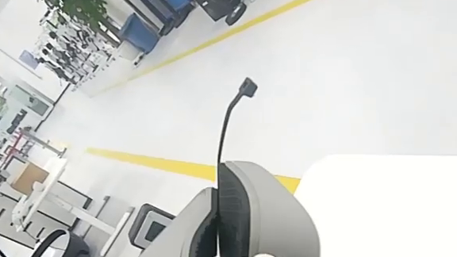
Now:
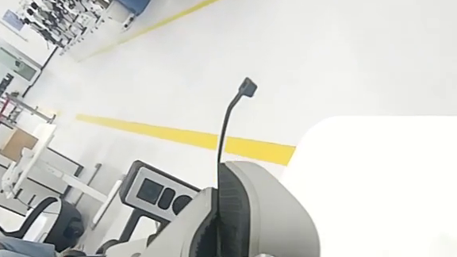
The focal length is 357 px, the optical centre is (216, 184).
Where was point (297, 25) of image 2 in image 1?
[300, 62]
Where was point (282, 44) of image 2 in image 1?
[286, 79]
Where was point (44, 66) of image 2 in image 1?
[57, 101]
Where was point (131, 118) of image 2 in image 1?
[139, 151]
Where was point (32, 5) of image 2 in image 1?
[47, 46]
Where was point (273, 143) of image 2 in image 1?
[278, 176]
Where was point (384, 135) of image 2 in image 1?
[382, 172]
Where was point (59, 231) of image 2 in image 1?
out of view
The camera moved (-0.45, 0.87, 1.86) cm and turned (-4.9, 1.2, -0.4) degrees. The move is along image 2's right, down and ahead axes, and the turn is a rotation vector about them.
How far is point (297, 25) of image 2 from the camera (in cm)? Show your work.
In image 1: (300, 62)
Lens distortion: small
Without the rotation = (300, 62) rotated by (4.9, -1.2, 0.4) degrees = (296, 28)
Shift in y = 28 - 25 = 3 px, too small to triangulate
Estimated depth: about 210.5 cm
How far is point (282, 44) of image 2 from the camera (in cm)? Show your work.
In image 1: (286, 79)
Lens distortion: small
Without the rotation = (286, 79) rotated by (4.9, -1.2, 0.4) degrees = (281, 46)
Shift in y = 46 - 44 = 2 px, too small to triangulate
Estimated depth: about 212.7 cm
